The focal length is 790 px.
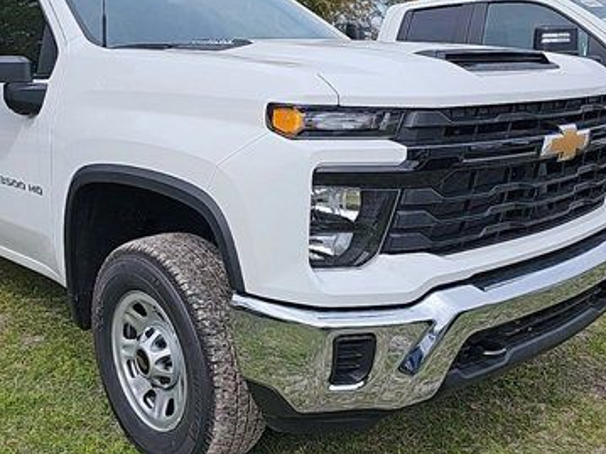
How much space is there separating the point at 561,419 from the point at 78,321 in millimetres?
1990

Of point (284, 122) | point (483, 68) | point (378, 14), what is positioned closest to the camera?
point (284, 122)

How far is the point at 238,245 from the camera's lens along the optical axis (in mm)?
2338

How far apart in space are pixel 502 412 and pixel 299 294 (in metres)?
1.47

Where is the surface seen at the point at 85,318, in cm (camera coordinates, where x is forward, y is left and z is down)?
(319, 89, 37)

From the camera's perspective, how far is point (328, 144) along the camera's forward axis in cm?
221

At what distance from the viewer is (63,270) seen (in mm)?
3205

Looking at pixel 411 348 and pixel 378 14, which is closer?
pixel 411 348

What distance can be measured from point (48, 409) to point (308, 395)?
146 centimetres

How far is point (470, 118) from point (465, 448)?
1.34 m

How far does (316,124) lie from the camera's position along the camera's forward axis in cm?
222

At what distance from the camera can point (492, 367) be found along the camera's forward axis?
2.53 meters

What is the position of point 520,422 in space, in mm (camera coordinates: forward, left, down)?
(3253, -860, 776)

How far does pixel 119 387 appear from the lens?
9.55ft

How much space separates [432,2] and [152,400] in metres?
4.80

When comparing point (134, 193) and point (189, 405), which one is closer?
point (189, 405)

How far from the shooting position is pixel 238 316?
2348mm

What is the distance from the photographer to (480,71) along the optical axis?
2.57m

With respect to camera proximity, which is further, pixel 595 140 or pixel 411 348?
pixel 595 140

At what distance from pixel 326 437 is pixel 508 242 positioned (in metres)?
1.06

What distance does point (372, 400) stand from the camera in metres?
2.34

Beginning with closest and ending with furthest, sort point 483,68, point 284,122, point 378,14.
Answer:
point 284,122 → point 483,68 → point 378,14

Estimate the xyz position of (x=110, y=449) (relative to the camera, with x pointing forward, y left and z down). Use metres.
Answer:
(2.95, 0.72, 0.83)
